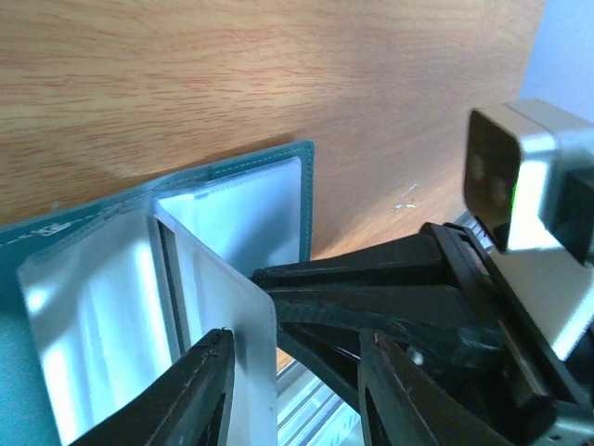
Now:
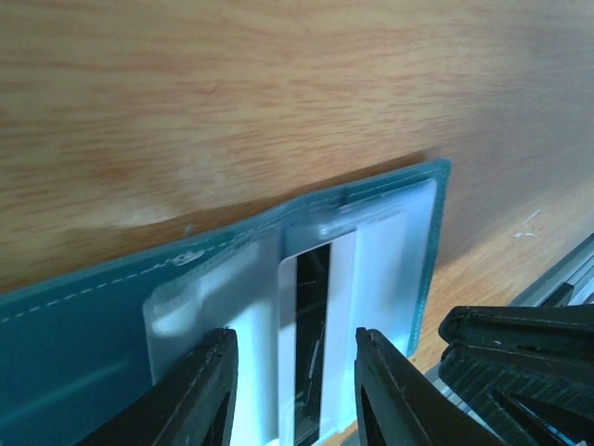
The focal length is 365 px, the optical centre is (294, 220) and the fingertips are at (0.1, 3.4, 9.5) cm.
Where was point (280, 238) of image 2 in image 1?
[148, 210]
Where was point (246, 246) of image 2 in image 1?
[114, 218]
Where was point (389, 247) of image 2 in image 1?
[258, 217]
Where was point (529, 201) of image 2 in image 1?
[405, 176]
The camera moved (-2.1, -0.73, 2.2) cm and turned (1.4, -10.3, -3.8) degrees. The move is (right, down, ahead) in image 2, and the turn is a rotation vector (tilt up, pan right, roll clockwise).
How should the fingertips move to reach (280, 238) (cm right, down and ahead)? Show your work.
Same point in image 1: (148, 210)
Lens distortion: small
Without the rotation = (148, 210) rotated by (-1.4, 10.3, 3.8) degrees = (220, 212)
Shift in x = 220 - 280 = -60 px
Pixels from centre = 220 - 294 = -74 px
Depth = (focal length * move right - pixels from centre * move ahead) / shift = (365 * (-2.1) - (-74) * 2.2) / (-60) = (-766.5 - (-162.8)) / (-60) = -603.7 / (-60) = 10.1 cm
Right of the camera = (x - centre x) * depth / focal length = (280 - 294) * 10.1 / 365 = -0.4 cm
Down from the camera = (y - centre y) * depth / focal length = (238 - 220) * 10.1 / 365 = 0.5 cm
Offset = (right, down, depth) - fingertips = (-0.4, 0.5, 10.1) - (0.1, 3.4, 9.5) = (-0.5, -2.9, 0.6) cm
Between the fingers? no
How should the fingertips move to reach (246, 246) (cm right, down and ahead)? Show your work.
Same point in image 1: (114, 218)
Lens distortion: small
Without the rotation = (114, 218) rotated by (-1.4, 10.3, 3.8) degrees = (190, 218)
Shift in x = 190 - 246 = -56 px
Pixels from centre = 190 - 294 = -104 px
Depth = (focal length * move right - pixels from centre * move ahead) / shift = (365 * (-2.1) - (-104) * 2.2) / (-56) = (-766.5 - (-228.8)) / (-56) = -537.7 / (-56) = 9.6 cm
Right of the camera = (x - centre x) * depth / focal length = (246 - 294) * 9.6 / 365 = -1.3 cm
Down from the camera = (y - centre y) * depth / focal length = (246 - 220) * 9.6 / 365 = 0.7 cm
Offset = (right, down, depth) - fingertips = (-1.3, 0.7, 9.6) - (0.1, 3.4, 9.5) = (-1.4, -2.7, 0.1) cm
Between the fingers? no
